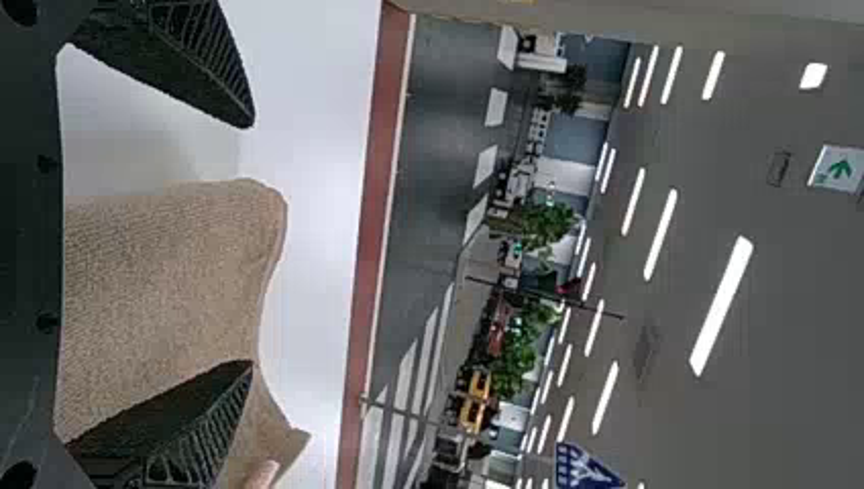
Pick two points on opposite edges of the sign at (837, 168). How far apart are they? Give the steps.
Actual size ≈ 22.6 cm
Opposite edges: (834, 190), (840, 148)
Apparent size = √((840 - 834)² + (190 - 148)²) = 42 px
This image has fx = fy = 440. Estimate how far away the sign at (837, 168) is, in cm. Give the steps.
Distance from the camera = focal length × actual size / apparent size = 440 × 22.6 / 42 = 236.8 cm
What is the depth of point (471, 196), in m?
6.692
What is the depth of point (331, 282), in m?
0.505
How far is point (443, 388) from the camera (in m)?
8.008
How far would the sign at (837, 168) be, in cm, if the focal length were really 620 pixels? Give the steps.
Distance from the camera = focal length × actual size / apparent size = 620 × 22.6 / 42 = 333.6 cm
